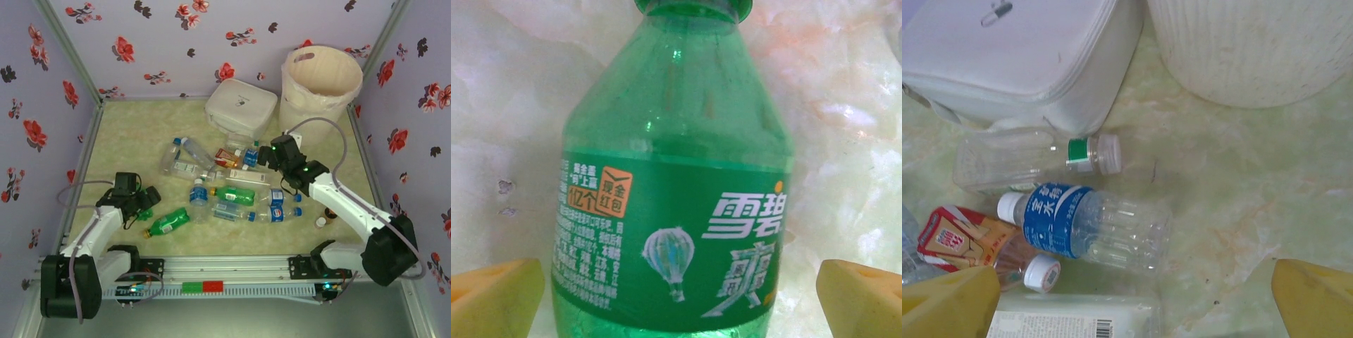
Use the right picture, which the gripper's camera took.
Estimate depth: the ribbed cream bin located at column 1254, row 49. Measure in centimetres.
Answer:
20.7 cm
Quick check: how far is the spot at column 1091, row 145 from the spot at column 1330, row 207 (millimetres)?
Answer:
223 mm
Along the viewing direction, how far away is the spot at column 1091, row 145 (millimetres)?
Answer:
268 mm
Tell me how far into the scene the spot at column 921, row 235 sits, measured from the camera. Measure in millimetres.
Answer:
253 mm
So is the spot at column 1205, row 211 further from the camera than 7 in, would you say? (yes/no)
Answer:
yes
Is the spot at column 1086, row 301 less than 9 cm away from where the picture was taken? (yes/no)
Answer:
no
